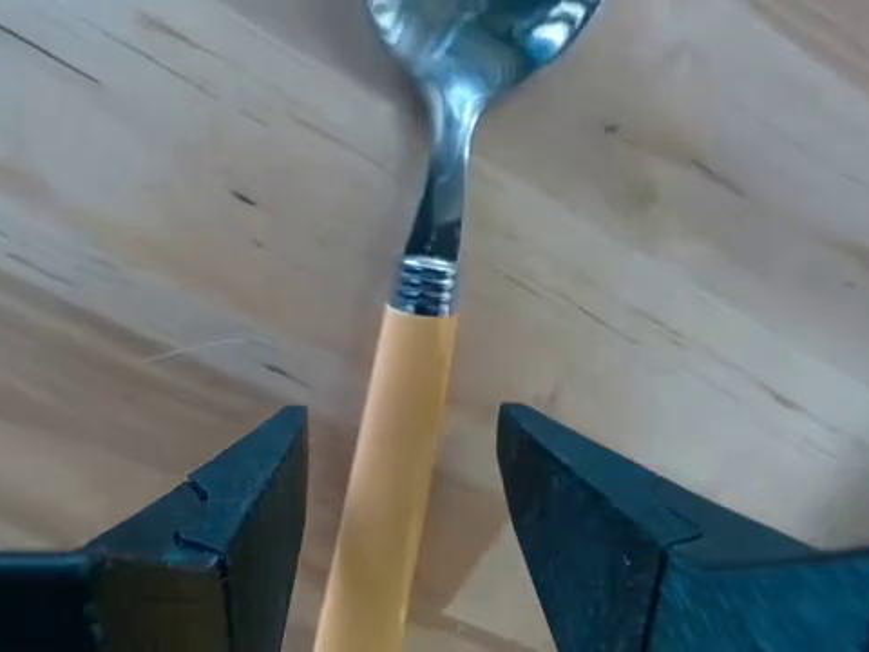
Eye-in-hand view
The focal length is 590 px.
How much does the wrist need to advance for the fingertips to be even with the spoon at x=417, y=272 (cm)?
0.6cm.
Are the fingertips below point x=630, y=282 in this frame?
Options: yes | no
yes
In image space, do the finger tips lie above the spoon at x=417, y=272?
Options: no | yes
no
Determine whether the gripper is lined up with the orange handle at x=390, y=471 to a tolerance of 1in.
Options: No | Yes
Yes
